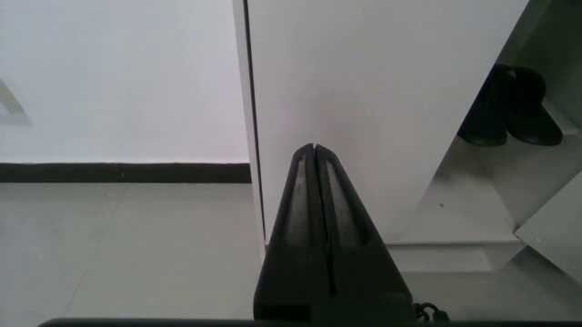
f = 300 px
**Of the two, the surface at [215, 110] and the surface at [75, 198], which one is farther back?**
The surface at [75, 198]

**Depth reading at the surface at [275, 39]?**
0.251 m

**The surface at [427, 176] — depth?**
0.393 m

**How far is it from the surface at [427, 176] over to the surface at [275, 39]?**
0.268 m

